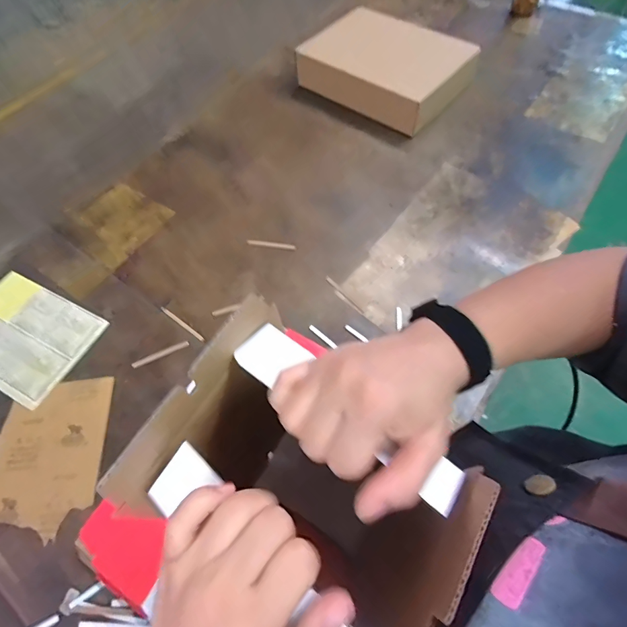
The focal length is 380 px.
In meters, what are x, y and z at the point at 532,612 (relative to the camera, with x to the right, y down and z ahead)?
(0.095, 0.129, 0.168)

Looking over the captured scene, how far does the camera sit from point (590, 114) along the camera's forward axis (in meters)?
0.84

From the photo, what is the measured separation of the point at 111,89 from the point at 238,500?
2618mm

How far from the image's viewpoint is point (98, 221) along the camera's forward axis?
79.9cm

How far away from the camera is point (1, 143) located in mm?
1798

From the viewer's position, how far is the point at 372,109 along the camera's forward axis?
85.9 centimetres

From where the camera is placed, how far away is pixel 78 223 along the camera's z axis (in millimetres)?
804

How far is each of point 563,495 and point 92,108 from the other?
8.533 ft

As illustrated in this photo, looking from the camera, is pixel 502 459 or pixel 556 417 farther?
pixel 556 417

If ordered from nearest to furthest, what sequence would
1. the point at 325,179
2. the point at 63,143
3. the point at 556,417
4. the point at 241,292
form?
the point at 556,417 < the point at 241,292 < the point at 325,179 < the point at 63,143

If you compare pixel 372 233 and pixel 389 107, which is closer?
pixel 372 233

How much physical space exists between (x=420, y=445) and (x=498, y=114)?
0.83 metres

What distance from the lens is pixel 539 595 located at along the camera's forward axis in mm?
170

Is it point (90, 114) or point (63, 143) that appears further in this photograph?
point (90, 114)

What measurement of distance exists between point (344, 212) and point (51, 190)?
1.85m

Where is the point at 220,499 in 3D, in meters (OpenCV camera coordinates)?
(-0.053, 0.106, 0.219)

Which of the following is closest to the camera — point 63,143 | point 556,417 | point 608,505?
point 608,505

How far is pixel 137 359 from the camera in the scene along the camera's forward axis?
0.64m

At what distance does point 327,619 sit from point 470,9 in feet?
4.73

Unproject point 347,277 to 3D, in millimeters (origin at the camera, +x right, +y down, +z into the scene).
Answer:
(62, -66, 697)

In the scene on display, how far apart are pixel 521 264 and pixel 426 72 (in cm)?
58.2

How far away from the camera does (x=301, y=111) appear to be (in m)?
0.90

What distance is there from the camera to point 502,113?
797 millimetres
